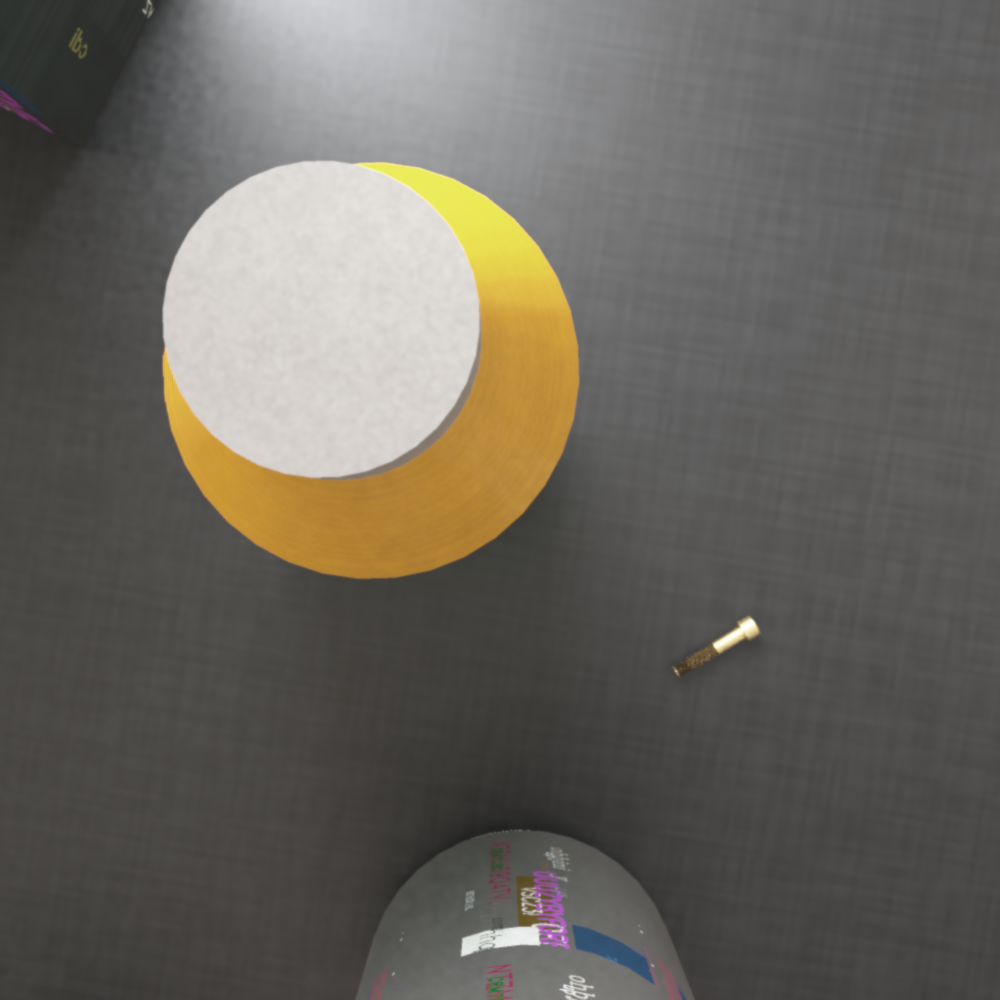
Question: Where along the depth axis is the bolt @ (x=720, y=645), counting from the camera, in centimeters? Number only.
Answer: 26.6

Question: Roughly how far is the bottle @ (x=366, y=366) from the bolt @ (x=720, y=645) in the actual scene, in centimeters? Number only.
Answer: 16.4

Question: The surface at (x=344, y=573) — depth, in centimeters? Number only.
Answer: 16.4

Question: Which lies at a shorter distance from the camera: the surface at (x=694, y=397) or the bottle @ (x=366, y=366)?
Answer: bottle @ (x=366, y=366)

